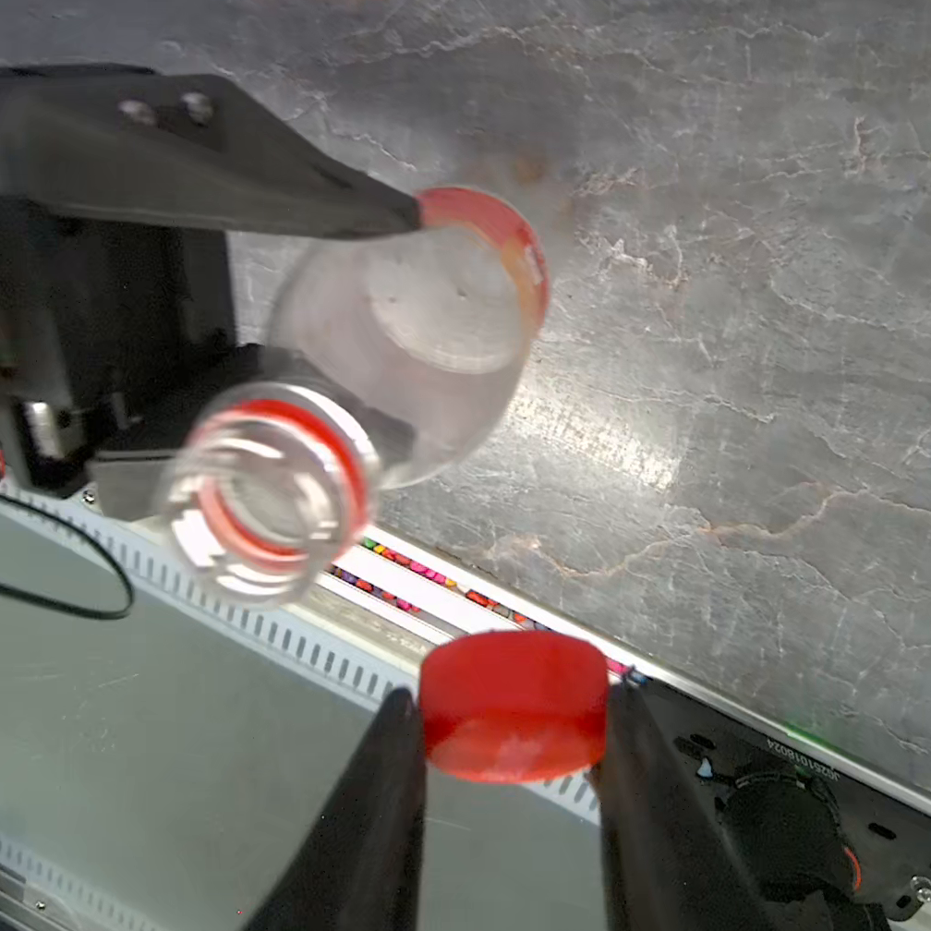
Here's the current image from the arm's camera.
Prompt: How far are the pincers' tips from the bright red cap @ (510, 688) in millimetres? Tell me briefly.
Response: The straight-line distance between the gripper tips and the bright red cap @ (510, 688) is 12 millimetres.

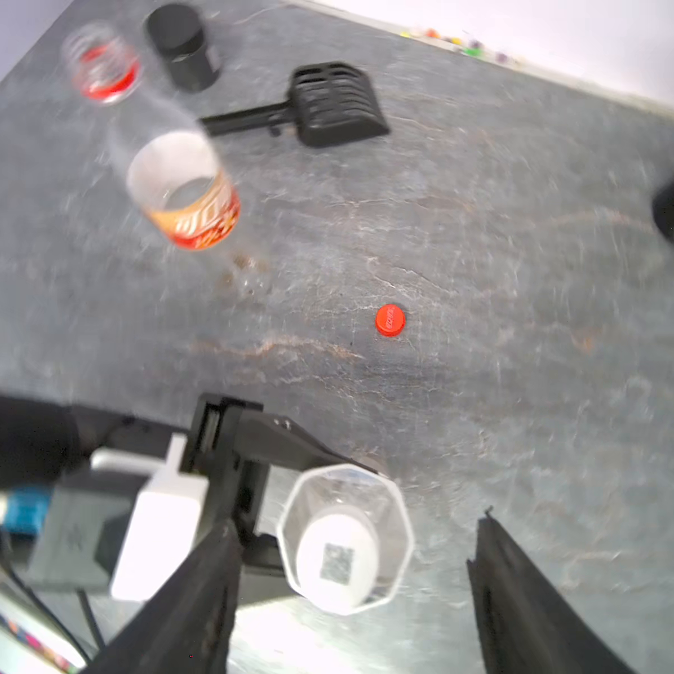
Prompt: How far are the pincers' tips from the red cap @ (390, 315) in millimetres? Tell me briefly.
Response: The straight-line distance between the gripper tips and the red cap @ (390, 315) is 296 millimetres.

